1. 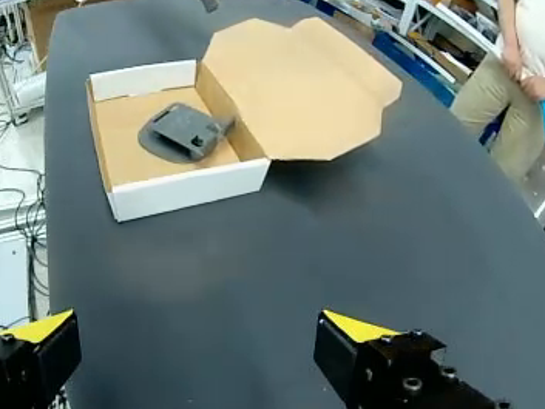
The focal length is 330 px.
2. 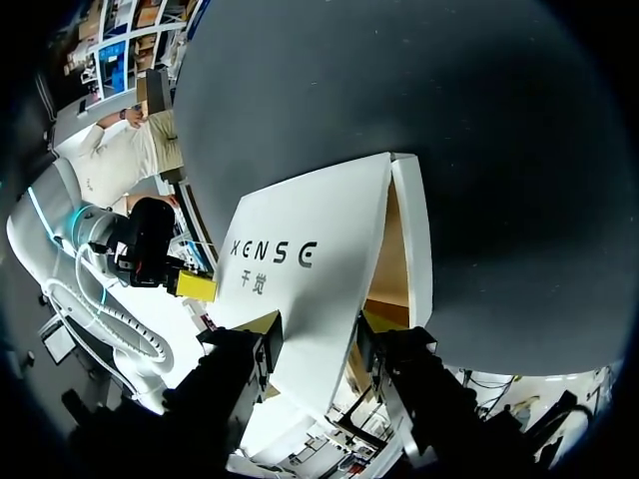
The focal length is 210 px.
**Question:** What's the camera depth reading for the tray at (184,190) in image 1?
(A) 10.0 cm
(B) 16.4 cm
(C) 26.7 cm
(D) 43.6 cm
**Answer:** (C)

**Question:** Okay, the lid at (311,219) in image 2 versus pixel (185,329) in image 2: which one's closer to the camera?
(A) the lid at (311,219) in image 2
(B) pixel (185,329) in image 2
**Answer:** (A)

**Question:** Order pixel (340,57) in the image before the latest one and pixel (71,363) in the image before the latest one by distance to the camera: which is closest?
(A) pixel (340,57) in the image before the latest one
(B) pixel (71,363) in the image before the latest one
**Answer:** (B)

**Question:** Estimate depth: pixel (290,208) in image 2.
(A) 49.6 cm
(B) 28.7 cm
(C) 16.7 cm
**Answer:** (C)

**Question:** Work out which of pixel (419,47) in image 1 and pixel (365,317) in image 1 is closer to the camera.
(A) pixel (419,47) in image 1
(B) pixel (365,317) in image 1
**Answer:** (B)

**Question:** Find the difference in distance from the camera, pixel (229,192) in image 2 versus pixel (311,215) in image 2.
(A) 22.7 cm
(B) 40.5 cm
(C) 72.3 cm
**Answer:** (A)

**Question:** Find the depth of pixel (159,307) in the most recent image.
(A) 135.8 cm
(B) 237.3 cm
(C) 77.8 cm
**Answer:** (B)

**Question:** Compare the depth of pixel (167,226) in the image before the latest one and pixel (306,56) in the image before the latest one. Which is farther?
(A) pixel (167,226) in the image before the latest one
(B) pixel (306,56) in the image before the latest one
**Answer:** (B)

